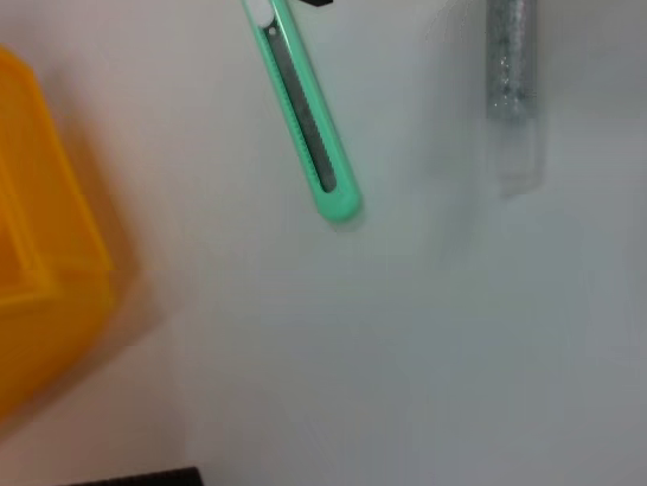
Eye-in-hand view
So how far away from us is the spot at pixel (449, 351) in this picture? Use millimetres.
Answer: around 226 millimetres
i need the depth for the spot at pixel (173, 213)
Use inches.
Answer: around 11.5 inches
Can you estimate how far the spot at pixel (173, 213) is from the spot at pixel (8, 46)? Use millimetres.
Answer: around 147 millimetres
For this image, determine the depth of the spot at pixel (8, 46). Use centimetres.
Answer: around 36.4 centimetres
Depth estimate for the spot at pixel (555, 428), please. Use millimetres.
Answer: around 207 millimetres
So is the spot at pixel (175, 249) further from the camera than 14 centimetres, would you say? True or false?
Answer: true
